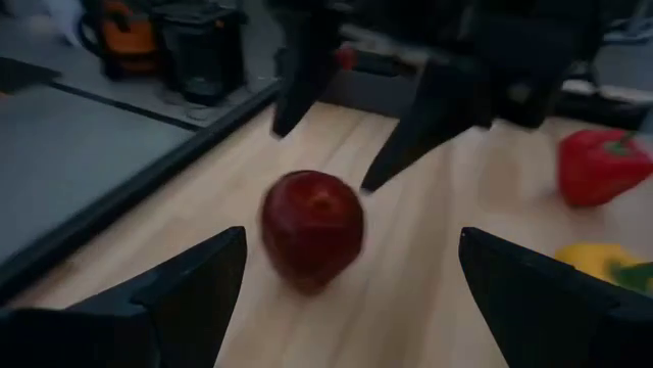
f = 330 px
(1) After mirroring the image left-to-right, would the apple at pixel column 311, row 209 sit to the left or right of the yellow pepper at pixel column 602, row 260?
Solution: Right.
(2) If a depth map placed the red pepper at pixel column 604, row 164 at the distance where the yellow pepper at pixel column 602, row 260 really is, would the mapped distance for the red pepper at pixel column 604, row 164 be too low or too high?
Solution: Too low.
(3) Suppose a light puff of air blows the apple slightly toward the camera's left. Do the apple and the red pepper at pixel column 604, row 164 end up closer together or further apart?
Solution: Further apart.
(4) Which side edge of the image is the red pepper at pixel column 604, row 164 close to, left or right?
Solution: Right.
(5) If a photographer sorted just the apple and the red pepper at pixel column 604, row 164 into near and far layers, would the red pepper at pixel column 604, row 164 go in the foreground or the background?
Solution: The background.
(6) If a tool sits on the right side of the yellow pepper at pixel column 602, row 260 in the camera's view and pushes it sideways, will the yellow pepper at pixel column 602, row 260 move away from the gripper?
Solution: No.
